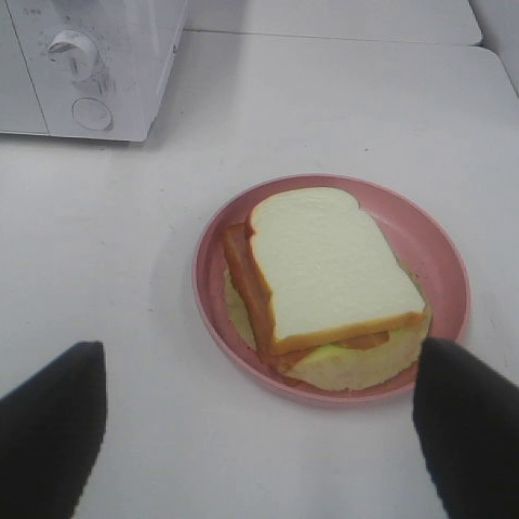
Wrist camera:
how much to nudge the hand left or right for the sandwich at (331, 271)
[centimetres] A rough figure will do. Right 5 cm.
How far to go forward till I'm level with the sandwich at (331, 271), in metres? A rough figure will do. 0.25 m.
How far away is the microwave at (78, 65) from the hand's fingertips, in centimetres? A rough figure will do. 39 cm.
